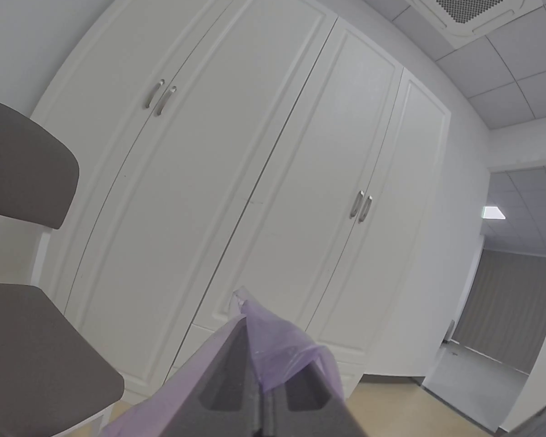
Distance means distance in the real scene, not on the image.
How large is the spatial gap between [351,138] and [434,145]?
519 mm

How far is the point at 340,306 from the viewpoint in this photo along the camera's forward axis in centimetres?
87.5

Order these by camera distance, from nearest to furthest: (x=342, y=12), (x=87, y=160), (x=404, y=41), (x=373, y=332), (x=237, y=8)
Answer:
(x=87, y=160) < (x=237, y=8) < (x=373, y=332) < (x=342, y=12) < (x=404, y=41)

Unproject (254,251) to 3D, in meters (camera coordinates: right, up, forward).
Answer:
(-0.058, -0.106, 0.757)

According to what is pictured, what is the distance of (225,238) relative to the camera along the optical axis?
72.5 cm

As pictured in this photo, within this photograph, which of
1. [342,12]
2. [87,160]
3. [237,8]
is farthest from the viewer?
[342,12]

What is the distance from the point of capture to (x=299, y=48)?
75.7cm

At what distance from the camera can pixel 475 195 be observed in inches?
78.73

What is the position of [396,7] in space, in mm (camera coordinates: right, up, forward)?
(1107, 1783, 1430)

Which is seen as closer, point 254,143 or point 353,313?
point 254,143

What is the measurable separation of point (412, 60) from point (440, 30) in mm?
386

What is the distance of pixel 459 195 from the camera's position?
189.2 centimetres

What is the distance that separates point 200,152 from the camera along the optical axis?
26.88 inches

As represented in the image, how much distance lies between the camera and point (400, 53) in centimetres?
163.5

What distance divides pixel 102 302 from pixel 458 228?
264.2 cm

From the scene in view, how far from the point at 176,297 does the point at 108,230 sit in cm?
29.4

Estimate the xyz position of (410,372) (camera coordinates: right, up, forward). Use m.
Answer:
(1.326, -1.489, 1.867)

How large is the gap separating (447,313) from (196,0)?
2984mm

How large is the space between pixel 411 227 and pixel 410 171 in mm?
246

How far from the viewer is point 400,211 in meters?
0.938

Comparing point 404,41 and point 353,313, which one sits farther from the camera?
point 404,41

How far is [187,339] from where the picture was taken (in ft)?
2.316

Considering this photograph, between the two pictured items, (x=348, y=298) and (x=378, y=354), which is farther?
(x=378, y=354)
